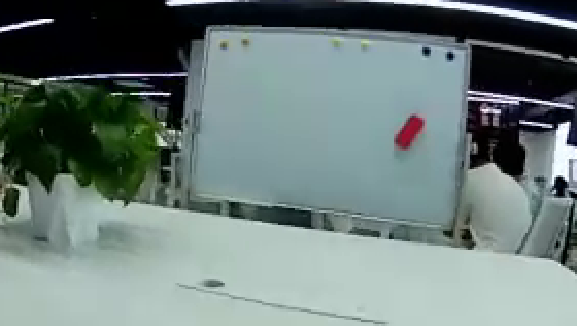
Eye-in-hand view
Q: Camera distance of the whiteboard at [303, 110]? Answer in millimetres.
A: 1400mm
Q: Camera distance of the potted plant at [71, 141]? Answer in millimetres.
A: 675mm
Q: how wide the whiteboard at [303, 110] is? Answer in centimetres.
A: 58.5cm
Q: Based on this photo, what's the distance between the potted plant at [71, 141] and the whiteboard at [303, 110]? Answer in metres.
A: 0.876m
